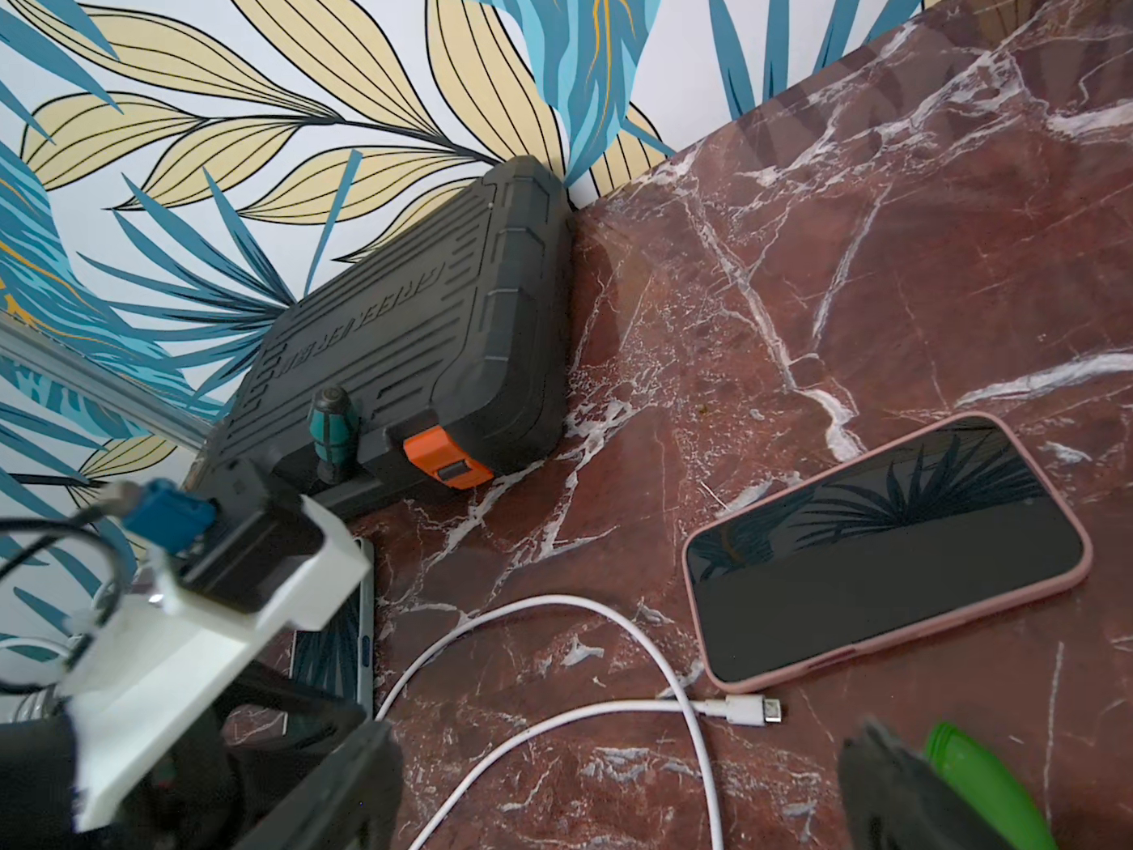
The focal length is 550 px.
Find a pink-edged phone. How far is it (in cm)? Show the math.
Location: (935, 531)
Edges: (850, 461), (910, 641)
Span in the image = √((910 - 850)² + (641 - 461)²) = 190 px
Actual span ≈ 7.6 cm
Distance from the camera = focal length · actual span / span in the image = 550 · 7.6 / 190 = 22.0 cm
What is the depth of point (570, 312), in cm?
45.2
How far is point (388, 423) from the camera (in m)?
0.35
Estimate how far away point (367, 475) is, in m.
0.39
